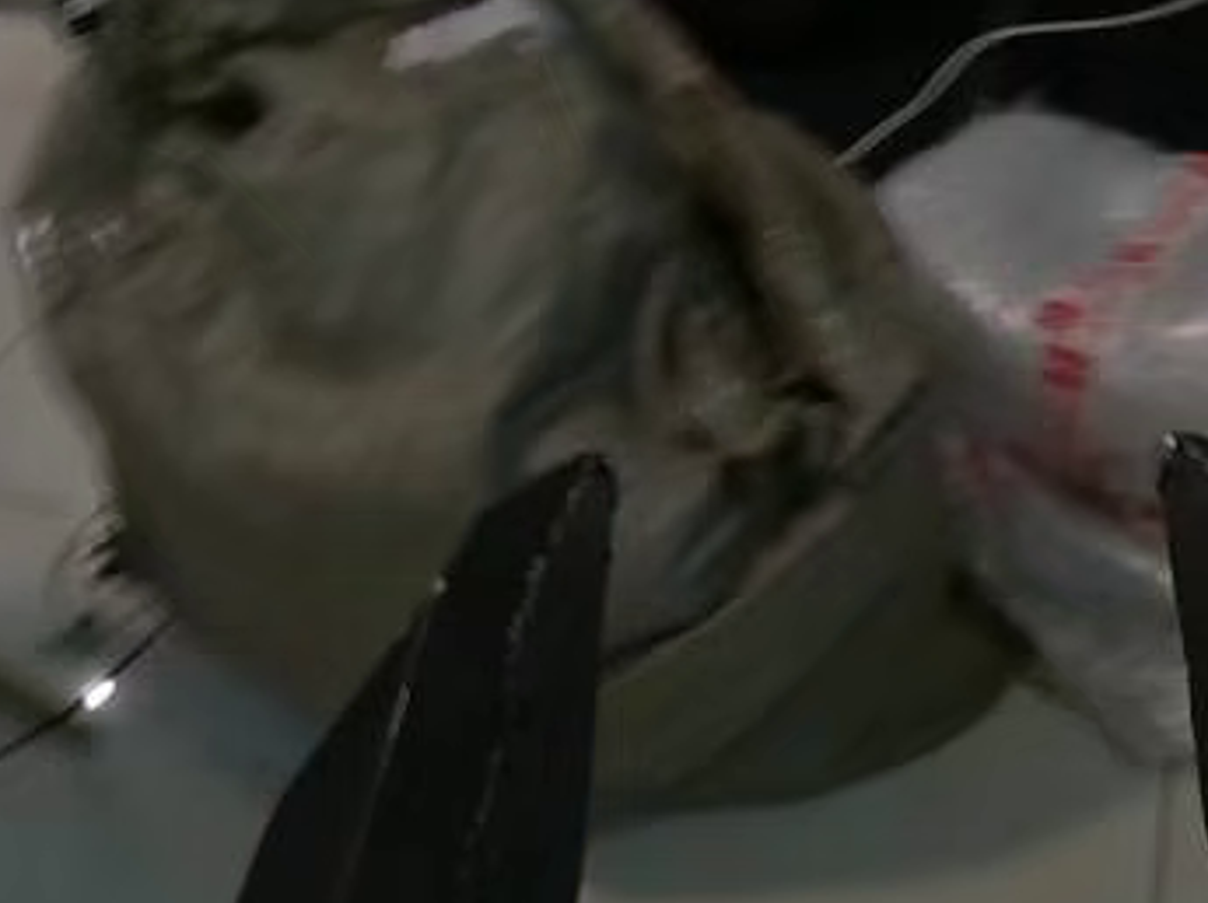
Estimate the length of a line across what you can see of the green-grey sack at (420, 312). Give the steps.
True size ≈ 67.3 cm
Edges: (94, 31), (924, 747)
Size in the image = √((924 - 94)² + (747 - 31)²) = 1096 px
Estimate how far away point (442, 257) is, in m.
0.720
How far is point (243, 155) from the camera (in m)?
0.771
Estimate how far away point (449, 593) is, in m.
0.090
